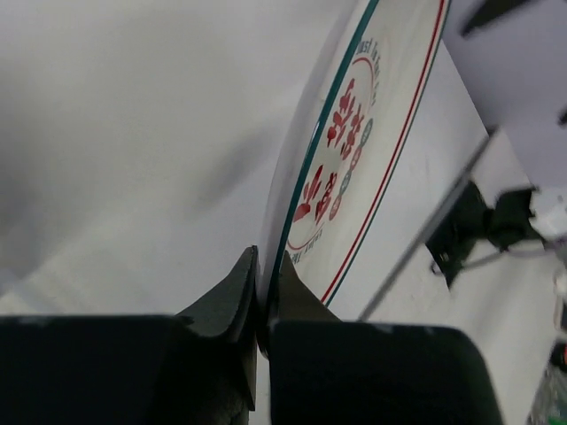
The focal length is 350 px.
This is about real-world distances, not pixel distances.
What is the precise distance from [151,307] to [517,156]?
0.832 m

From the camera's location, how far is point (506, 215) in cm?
54.0

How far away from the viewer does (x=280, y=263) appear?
0.117m

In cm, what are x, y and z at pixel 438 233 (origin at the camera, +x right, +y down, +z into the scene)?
(27.5, 3.3, 60.9)

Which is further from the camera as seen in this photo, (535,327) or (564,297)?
(564,297)

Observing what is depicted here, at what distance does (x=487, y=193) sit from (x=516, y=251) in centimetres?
17.0

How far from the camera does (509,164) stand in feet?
2.515

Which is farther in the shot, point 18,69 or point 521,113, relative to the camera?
point 521,113

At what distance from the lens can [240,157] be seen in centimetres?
43.1

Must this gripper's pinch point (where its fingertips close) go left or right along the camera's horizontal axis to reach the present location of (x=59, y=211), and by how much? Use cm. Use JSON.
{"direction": "left", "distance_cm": 20.6}

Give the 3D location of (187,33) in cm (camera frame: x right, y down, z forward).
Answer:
(-11.2, -21.5, 40.7)

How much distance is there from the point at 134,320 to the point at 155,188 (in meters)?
0.365

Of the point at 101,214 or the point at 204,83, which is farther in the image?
the point at 204,83

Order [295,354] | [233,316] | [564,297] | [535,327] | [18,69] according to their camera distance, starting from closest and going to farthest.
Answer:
[295,354] → [233,316] → [18,69] → [535,327] → [564,297]

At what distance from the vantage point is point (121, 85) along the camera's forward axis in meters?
0.365

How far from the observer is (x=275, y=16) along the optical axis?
0.475 metres

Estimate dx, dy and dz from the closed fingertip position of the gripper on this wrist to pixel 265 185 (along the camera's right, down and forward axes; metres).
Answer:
(-0.016, -0.055, 0.297)

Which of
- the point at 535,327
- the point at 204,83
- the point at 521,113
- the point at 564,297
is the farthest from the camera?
the point at 564,297

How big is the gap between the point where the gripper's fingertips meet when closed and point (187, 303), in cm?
26.7

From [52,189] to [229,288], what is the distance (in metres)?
0.309

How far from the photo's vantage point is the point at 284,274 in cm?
10.9

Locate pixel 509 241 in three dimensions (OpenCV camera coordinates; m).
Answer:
(0.362, 0.042, 0.546)

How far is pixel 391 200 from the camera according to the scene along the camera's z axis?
56.6 cm

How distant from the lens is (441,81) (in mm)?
668

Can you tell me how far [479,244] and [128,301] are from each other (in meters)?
0.646

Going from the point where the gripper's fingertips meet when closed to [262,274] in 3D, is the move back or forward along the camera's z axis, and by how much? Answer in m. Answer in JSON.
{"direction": "back", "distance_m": 0.039}

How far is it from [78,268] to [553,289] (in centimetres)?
101.2
